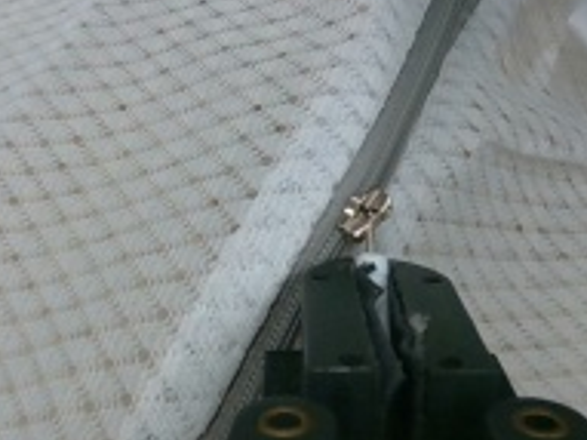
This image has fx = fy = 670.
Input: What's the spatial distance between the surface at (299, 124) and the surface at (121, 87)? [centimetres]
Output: 5.1 cm
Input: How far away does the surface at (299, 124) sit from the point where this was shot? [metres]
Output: 0.157 m
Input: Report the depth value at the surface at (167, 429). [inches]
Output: 4.8 in
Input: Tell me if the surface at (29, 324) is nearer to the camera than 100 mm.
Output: Nope
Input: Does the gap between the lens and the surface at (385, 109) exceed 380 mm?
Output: Nope
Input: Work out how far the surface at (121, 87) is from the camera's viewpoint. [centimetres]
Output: 17.6 cm
